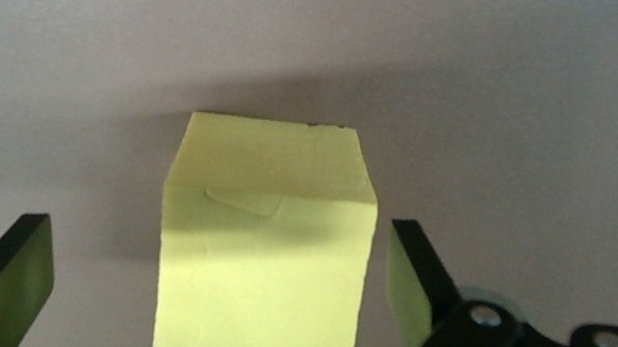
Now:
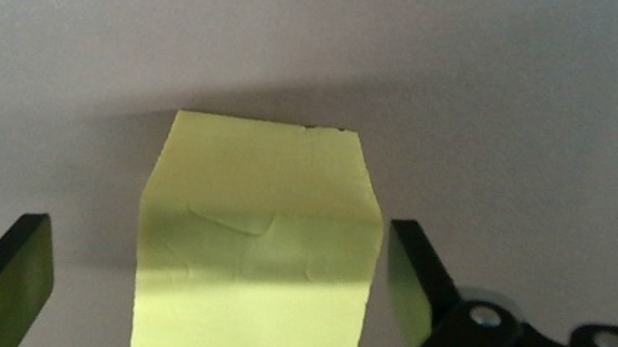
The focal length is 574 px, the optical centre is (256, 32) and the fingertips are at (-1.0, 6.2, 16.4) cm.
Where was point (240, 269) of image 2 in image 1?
[252, 249]
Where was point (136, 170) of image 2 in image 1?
[156, 166]
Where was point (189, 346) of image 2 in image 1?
[208, 319]
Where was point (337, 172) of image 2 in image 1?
[337, 163]
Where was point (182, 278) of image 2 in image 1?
[201, 258]
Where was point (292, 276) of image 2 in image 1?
[298, 254]
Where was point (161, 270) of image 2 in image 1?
[183, 251]
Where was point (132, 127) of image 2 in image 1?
[151, 128]
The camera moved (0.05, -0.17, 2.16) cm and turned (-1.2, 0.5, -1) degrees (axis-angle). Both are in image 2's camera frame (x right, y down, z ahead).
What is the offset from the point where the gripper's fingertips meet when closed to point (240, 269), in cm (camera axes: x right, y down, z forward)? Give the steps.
Match in image 1: (252, 249)
Lens distortion: small
Without the rotation = (252, 249) rotated by (1.2, -0.5, 1) degrees = (243, 235)
Shift in y = 235 - 269 = -34 px
Pixels from centre = 235 - 32 = 203 px
Depth = (focal length · move down - pixels from centre · move ahead) / shift = (574 · (-0.17) - 203 · 2.16) / (-34) = (-97.58 - 438.48) / (-34) = -536.06 / (-34) = 15.8 cm
Right of the camera = (x - centre x) · depth / focal length = (240 - 256) · 15.8 / 574 = -0.4 cm
Down from the camera = (y - centre y) · depth / focal length = (269 - 32) · 15.8 / 574 = 6.5 cm
From the fingertips = (right, down, depth) - fingertips = (-0.4, 6.5, 15.8) - (-1.0, 6.2, 16.4) = (0.6, 0.3, -0.6) cm
Between the fingers? yes
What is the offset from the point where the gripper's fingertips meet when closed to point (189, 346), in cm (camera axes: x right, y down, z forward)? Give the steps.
Match in image 1: (208, 319)
Lens distortion: small
Without the rotation = (208, 319) rotated by (1.2, -0.5, 1) degrees = (199, 303)
Shift in y = 303 - 346 = -43 px
Pixels from centre = 303 - 32 = 271 px
Depth = (focal length · move down - pixels from centre · move ahead) / shift = (574 · (-0.17) - 271 · 2.16) / (-43) = (-97.58 - 585.36) / (-43) = -682.94 / (-43) = 15.9 cm
Right of the camera = (x - centre x) · depth / focal length = (189 - 256) · 15.9 / 574 = -1.9 cm
Down from the camera = (y - centre y) · depth / focal length = (346 - 32) · 15.9 / 574 = 8.7 cm
From the fingertips = (right, down, depth) - fingertips = (-1.9, 8.7, 15.9) - (-1.0, 6.2, 16.4) = (-0.9, 2.5, -0.5) cm
Between the fingers? no
